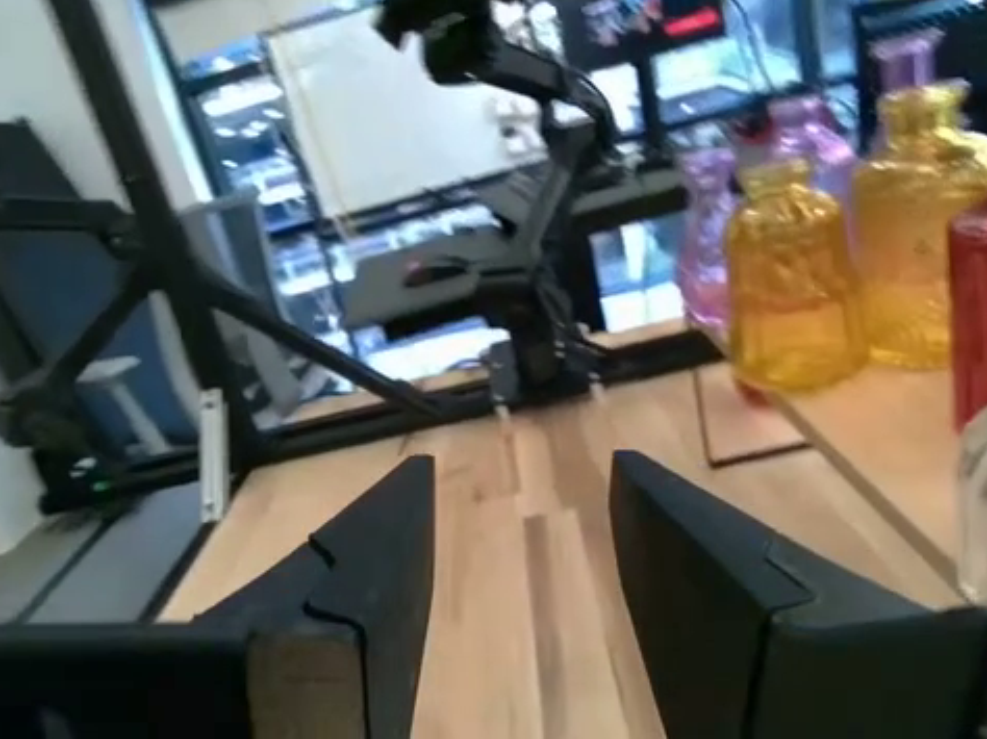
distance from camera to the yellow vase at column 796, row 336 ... 322 mm
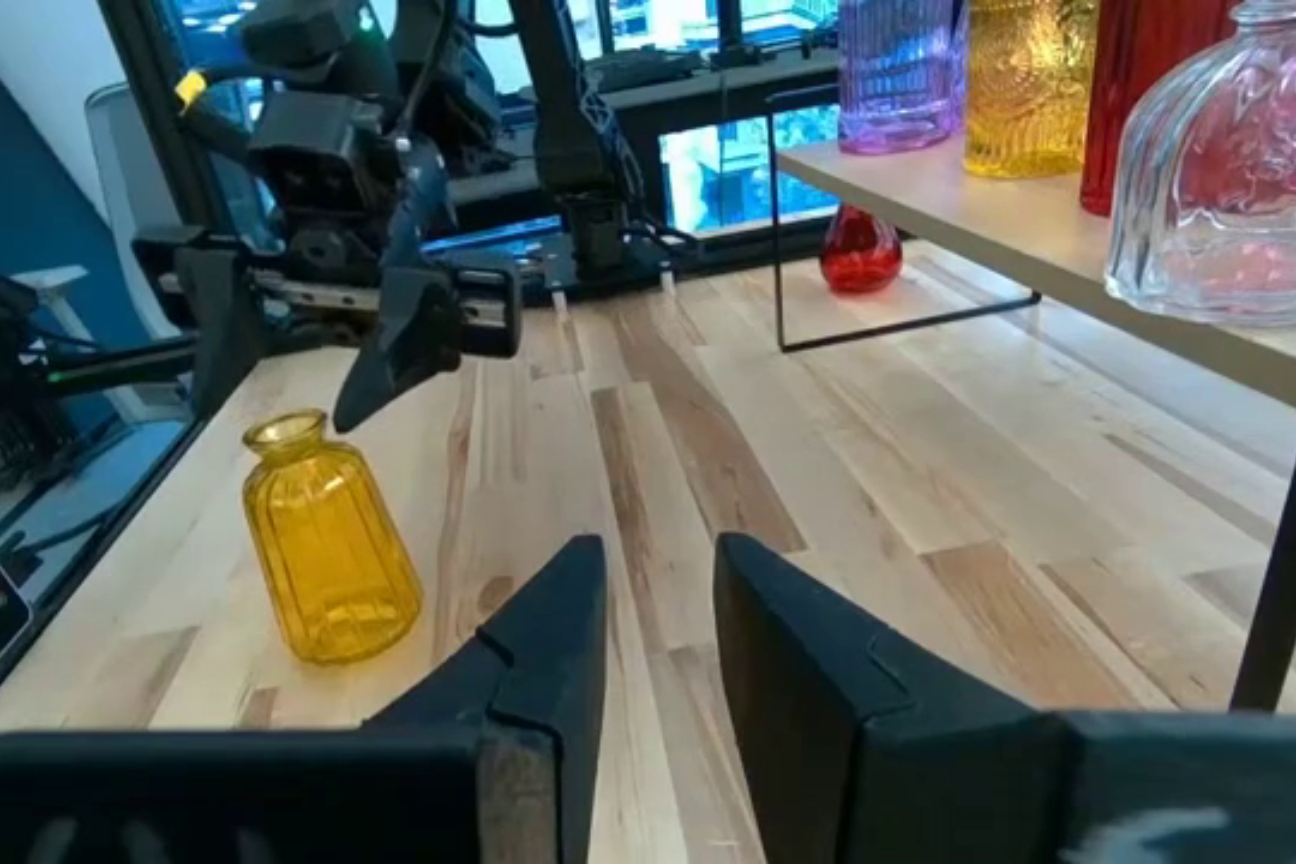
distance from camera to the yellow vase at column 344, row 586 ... 356 mm
